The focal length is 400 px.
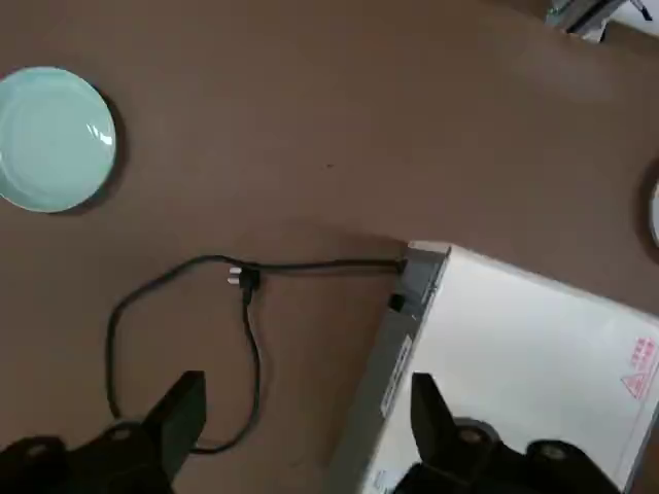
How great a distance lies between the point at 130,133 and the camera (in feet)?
1.73

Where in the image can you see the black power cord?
(249,279)

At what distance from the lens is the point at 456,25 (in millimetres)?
511

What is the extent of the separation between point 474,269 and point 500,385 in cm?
9.5

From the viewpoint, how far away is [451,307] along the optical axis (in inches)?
12.34

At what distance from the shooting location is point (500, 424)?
31.6 cm

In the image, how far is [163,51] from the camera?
0.52 metres

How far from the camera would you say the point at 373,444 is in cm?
33.4

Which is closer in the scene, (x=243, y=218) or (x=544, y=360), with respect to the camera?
(x=544, y=360)

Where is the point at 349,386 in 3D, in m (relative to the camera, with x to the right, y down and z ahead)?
(0.024, 0.178, 0.530)

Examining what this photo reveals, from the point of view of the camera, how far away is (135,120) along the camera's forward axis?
1.727ft

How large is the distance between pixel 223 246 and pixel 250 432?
0.831 feet

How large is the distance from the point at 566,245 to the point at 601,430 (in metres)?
0.27

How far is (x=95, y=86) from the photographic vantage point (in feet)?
1.73

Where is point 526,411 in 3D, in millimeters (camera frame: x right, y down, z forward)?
(156, 126, 316)

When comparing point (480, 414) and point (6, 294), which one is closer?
point (480, 414)

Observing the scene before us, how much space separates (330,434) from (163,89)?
1.676ft
